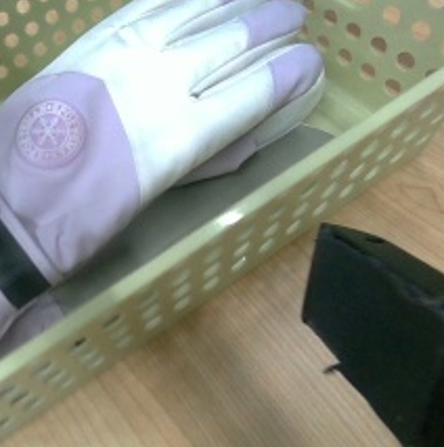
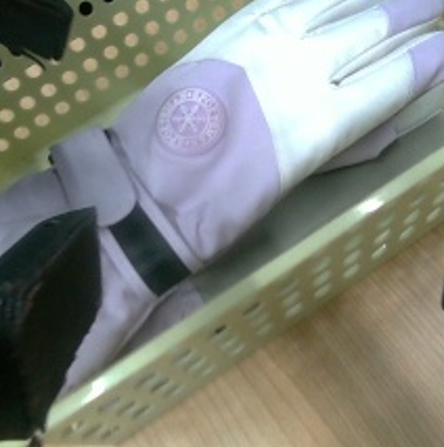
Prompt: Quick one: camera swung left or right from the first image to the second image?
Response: left

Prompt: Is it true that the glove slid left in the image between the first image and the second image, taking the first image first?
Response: no

